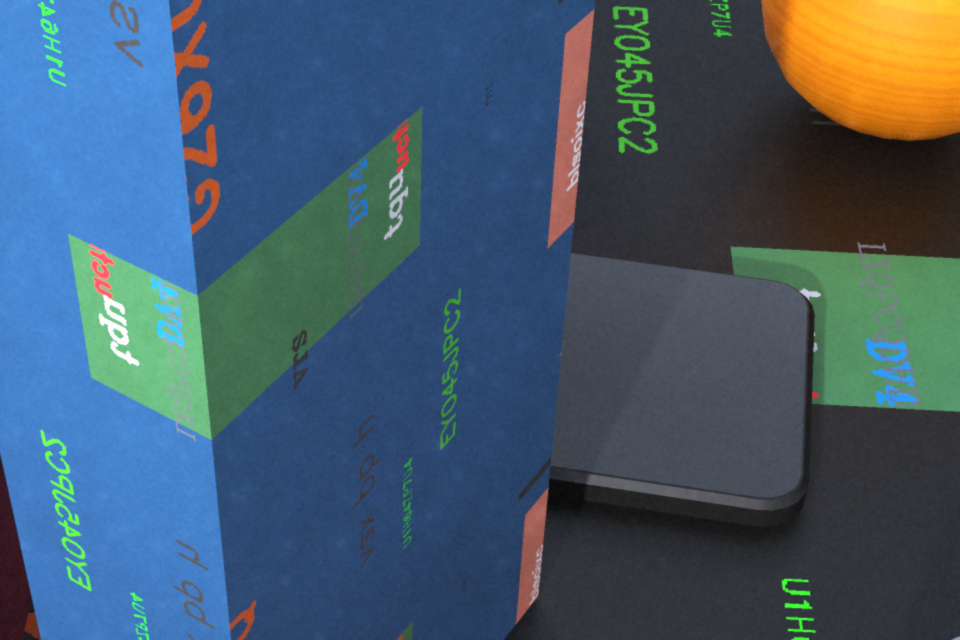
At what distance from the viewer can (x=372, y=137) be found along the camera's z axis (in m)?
0.20

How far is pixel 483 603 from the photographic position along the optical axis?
30.8cm

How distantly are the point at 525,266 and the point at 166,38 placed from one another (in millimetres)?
108

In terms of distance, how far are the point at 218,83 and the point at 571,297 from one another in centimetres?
22.7

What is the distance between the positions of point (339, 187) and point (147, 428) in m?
0.04

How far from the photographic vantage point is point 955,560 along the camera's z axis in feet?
1.14

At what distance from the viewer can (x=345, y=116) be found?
19.5cm

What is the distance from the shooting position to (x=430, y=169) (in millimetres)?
220

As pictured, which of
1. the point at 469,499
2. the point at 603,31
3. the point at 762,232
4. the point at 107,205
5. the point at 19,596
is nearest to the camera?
the point at 107,205

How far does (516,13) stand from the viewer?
224 mm

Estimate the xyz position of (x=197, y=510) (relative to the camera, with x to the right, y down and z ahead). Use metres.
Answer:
(-0.035, 0.024, 0.209)

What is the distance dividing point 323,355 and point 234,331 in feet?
0.08

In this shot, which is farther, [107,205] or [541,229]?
[541,229]

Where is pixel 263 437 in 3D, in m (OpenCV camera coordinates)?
(-0.027, 0.015, 0.209)

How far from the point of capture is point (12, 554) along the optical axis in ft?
1.03

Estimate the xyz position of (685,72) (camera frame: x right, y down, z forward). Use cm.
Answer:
(5.8, -7.0, 47.8)

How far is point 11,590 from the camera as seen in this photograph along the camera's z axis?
31.4 centimetres

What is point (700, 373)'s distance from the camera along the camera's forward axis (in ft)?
1.23

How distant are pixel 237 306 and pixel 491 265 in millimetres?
66

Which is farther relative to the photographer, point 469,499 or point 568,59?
point 469,499

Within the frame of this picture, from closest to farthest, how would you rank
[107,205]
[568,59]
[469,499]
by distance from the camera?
[107,205], [568,59], [469,499]

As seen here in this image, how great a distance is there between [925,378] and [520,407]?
0.14 m

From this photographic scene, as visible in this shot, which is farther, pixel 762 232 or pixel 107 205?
pixel 762 232
